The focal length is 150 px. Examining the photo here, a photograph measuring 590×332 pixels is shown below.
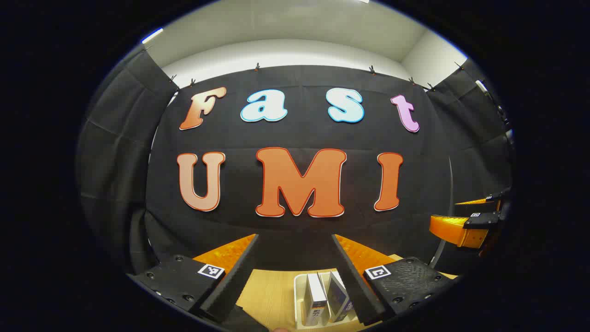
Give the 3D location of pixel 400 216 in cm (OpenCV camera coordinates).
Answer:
(57.0, 28.6, 60.7)

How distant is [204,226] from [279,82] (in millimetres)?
967

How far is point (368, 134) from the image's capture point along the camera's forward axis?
2.099ft

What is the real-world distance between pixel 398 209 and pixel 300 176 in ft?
1.823

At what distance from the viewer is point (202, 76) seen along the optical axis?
0.701 meters

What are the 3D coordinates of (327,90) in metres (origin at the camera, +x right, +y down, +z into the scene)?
(0.177, -0.487, 0.682)

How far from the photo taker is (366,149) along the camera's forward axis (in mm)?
630

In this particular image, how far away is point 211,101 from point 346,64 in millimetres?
928

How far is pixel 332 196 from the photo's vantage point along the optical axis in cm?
60.9

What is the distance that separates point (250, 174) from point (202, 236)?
0.493 metres

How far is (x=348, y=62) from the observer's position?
0.744 meters

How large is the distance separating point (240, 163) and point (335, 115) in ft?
1.693

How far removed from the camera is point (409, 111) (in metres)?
0.662

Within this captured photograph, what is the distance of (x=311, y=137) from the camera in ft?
2.112

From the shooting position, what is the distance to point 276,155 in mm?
618

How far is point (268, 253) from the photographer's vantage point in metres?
0.608

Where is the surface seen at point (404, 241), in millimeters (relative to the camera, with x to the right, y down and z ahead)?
(666, 499, 599)

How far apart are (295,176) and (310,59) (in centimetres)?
89.5
